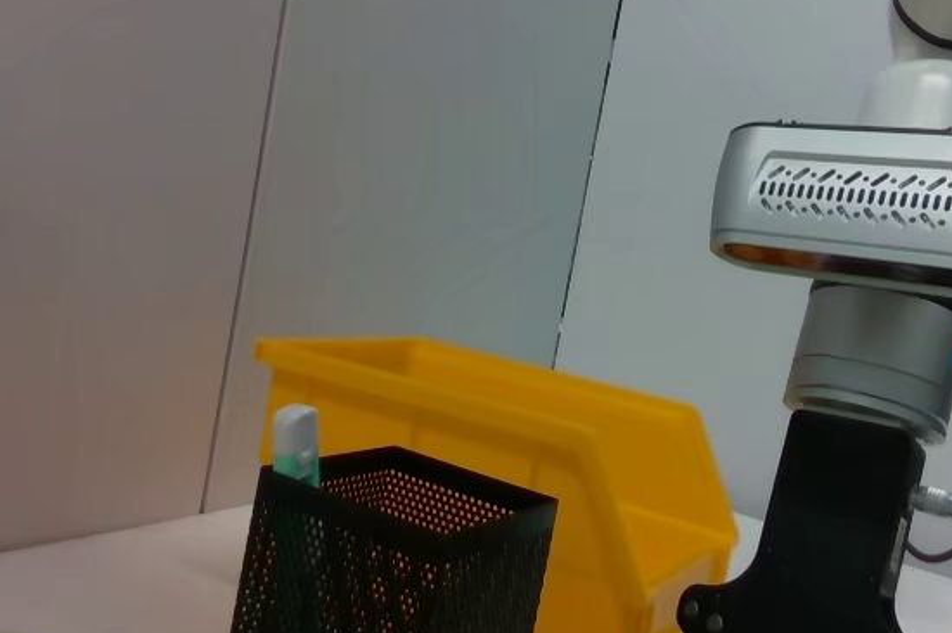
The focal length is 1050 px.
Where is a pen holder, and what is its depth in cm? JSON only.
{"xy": [390, 587], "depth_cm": 30.6}
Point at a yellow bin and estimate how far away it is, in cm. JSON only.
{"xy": [428, 391], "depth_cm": 47.2}
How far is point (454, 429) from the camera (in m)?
0.469
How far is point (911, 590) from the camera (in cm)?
73.7
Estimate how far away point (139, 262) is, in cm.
55.4
